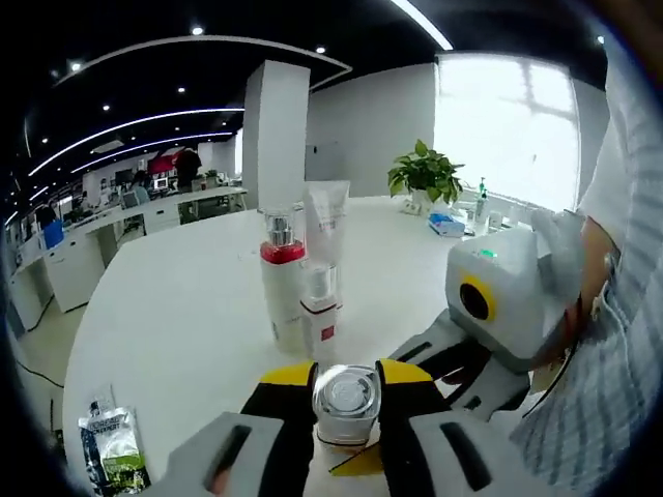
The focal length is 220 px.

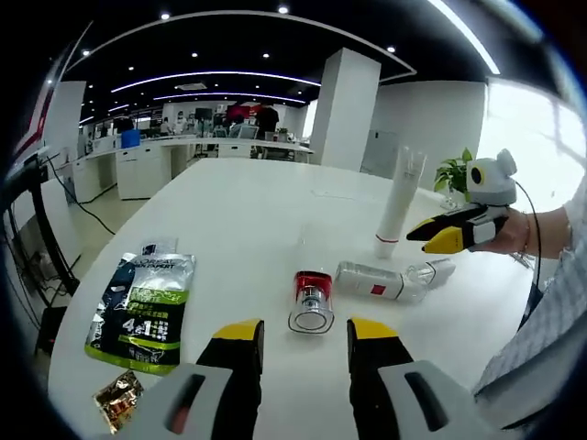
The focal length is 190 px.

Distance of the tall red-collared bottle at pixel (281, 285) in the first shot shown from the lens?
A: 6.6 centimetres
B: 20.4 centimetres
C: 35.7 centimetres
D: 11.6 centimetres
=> B
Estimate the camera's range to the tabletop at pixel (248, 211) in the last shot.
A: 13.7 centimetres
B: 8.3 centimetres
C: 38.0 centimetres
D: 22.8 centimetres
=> C
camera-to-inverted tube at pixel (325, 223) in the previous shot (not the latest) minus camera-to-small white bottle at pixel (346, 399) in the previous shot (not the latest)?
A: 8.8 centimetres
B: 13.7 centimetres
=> B
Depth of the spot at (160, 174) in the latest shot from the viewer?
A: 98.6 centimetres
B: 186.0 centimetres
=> B
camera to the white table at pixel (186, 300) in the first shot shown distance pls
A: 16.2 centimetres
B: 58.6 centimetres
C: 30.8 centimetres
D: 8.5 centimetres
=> C
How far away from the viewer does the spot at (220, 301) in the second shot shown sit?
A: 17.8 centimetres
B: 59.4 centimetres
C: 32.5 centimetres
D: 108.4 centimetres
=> A
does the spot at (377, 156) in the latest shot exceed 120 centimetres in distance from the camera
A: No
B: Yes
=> B
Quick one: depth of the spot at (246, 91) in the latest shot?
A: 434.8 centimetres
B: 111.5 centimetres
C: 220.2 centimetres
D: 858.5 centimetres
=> A
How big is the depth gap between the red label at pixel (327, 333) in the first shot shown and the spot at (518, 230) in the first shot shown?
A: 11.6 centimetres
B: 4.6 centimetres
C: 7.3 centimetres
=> A
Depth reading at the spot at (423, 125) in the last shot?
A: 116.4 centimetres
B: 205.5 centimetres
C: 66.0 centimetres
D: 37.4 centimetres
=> B
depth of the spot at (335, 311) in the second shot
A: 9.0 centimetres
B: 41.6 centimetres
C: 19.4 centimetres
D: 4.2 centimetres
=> C
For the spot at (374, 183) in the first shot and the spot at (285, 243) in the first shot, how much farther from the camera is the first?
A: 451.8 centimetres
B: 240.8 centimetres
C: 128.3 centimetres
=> B
